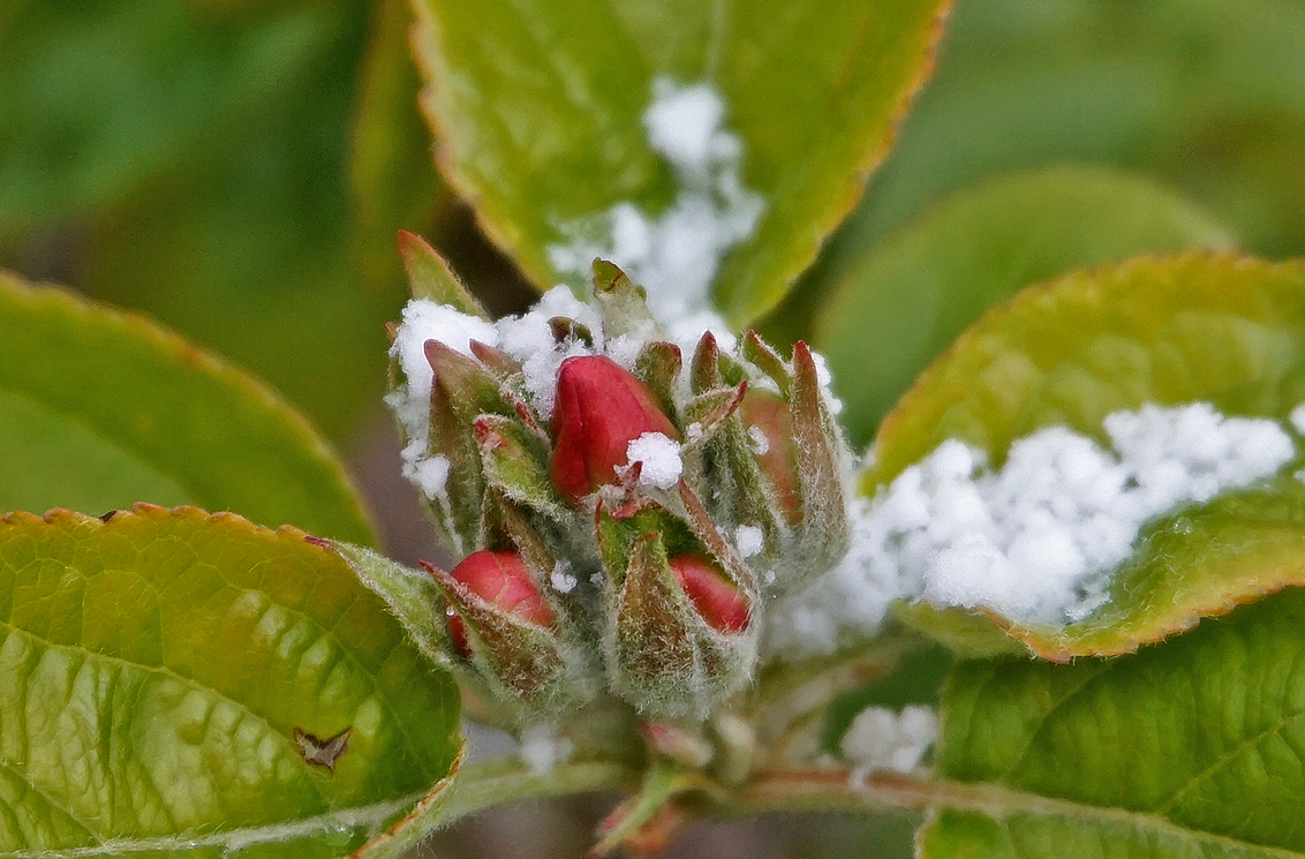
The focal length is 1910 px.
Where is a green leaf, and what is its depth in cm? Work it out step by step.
Location: (985, 269)
Edges: (820, 347), (1156, 187)
Span in the image = √((1156 - 820)² + (347 - 187)²) = 372 px
Actual span ≈ 2.6 cm
Distance from the camera = focal length × actual span / span in the image = 1910 × 2.6 / 372 = 13.3 cm
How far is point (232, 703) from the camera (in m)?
0.096
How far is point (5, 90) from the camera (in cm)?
15.4
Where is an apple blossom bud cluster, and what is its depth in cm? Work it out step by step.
Location: (615, 497)
Edges: (392, 353), (783, 592)
Span in the image = √((783 - 392)² + (592 - 353)²) = 458 px
Actual span ≈ 2.2 cm
Distance from the camera = focal length × actual span / span in the image = 1910 × 2.2 / 458 = 9.2 cm
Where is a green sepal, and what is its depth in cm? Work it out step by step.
Location: (817, 474)
Edges: (804, 344), (822, 571)
Span in the image = √((822 - 804)² + (571 - 344)²) = 228 px
Actual span ≈ 1.1 cm
Distance from the camera = focal length × actual span / span in the image = 1910 × 1.1 / 228 = 9.2 cm
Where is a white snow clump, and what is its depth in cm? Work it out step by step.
Location: (1025, 520)
Edges: (774, 613), (1303, 414)
Span in the image = √((1303 - 774)² + (613 - 414)²) = 565 px
Actual span ≈ 3.1 cm
Distance from the camera = focal length × actual span / span in the image = 1910 × 3.1 / 565 = 10.5 cm
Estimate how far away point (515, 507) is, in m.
0.090
